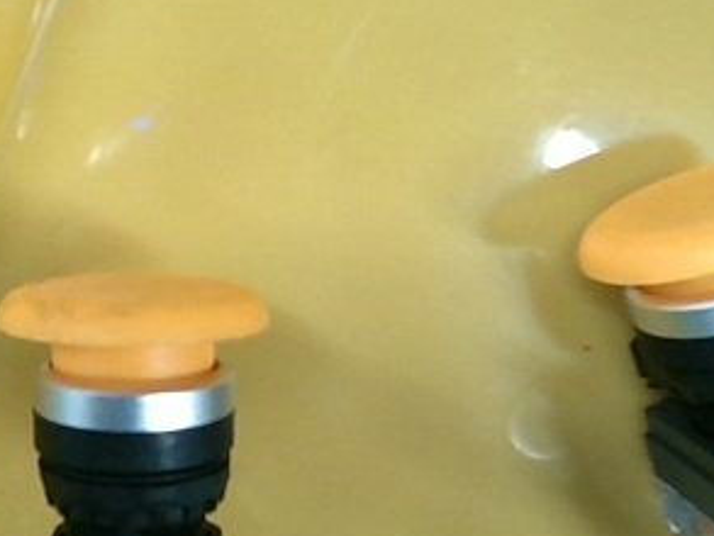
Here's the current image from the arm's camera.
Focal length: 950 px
Is the distance from the camera to the spot at x=707, y=67 greater than the distance to the spot at x=712, y=261? (Y/N) Y
